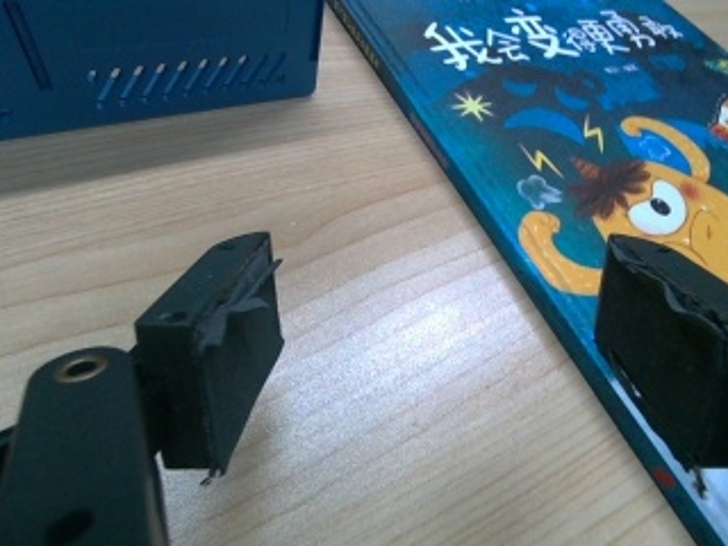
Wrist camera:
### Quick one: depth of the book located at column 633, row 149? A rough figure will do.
20 cm

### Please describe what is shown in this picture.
The two dark jaws of a gripper are positioned above a light wood-grain surface, with an illustrated book on the right and a blue slotted plastic object at the upper left.

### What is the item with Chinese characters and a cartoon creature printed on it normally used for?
Reading.

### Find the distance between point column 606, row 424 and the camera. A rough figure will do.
14 cm

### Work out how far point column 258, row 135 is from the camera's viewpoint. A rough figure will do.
18 cm

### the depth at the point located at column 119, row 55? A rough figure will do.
15 cm

